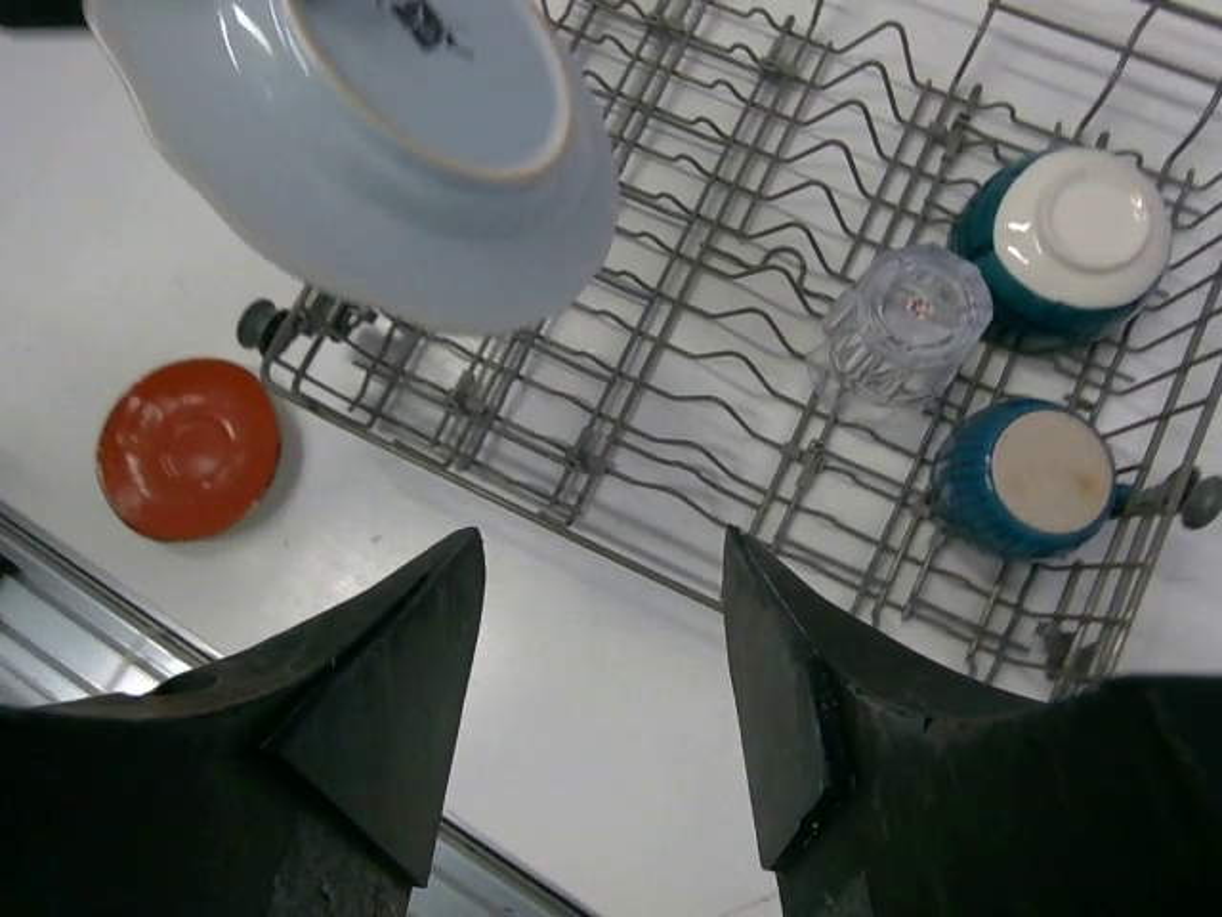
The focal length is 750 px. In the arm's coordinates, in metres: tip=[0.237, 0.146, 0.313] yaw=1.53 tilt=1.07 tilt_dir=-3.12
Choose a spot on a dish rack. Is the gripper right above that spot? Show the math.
Dish rack: pixel (791, 148)
Where the gripper would land: (669, 580)
Error right in the picture ≈ 0.079 m
Error up in the picture ≈ 0.278 m
Picture right, in the arm's axes = (cos(yaw), sin(yaw)) = (cos(1.53), sin(1.53)) = (0.041, 0.999)
Picture up, in the arm's axes = (-sin(yaw), cos(yaw)) = (-0.999, 0.041)
Move = error right × picture right + error up × picture up = 0.079 × (0.041, 0.999) + 0.278 × (-0.999, 0.041) = (-0.274, 0.090) m
Target = tip + move = (0.237, 0.146) + (-0.274, 0.090) = (-0.037, 0.236) m
Length of the move = √((-0.274)² + 0.090²) = 0.288 m
Lined up (within 0.02 m)? 0.288 ≥ 0.02, so no
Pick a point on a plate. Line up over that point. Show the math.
Plate: pixel (188, 444)
Where the gripper would land: (669, 580)
Error right in the picture ≈ -0.307 m
Error up in the picture ≈ 0.085 m
Picture right, in the arm's axes = (cos(yaw), sin(yaw)) = (cos(1.53), sin(1.53)) = (0.041, 0.999)
Picture up, in the arm's axes = (-sin(yaw), cos(yaw)) = (-0.999, 0.041)
Move = error right × picture right + error up × picture up = -0.307 × (0.041, 0.999) + 0.085 × (-0.999, 0.041) = (-0.098, -0.303) m
Target = tip + move = (0.237, 0.146) + (-0.098, -0.303) = (0.139, -0.157) m
Length of the move = √((-0.098)² + (-0.303)²) = 0.318 m
Lined up before the move (within 0.02 m)? 0.318 ≥ 0.02, so no
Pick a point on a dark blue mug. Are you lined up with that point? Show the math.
Dark blue mug: pixel (1024, 488)
Where the gripper would land: (669, 580)
Error right in the picture ≈ 0.177 m
Error up in the picture ≈ 0.045 m
Picture right, in the arm's axes = (cos(yaw), sin(yaw)) = (cos(1.53), sin(1.53)) = (0.041, 0.999)
Picture up, in the arm's axes = (-sin(yaw), cos(yaw)) = (-0.999, 0.041)
Move = error right × picture right + error up × picture up = 0.177 × (0.041, 0.999) + 0.045 × (-0.999, 0.041) = (-0.038, 0.179) m
Target = tip + move = (0.237, 0.146) + (-0.038, 0.179) = (0.199, 0.325) m
Length of the move = √((-0.038)² + 0.179²) = 0.183 m
Lined up (within 0.02 m)? 0.183 ≥ 0.02, so no
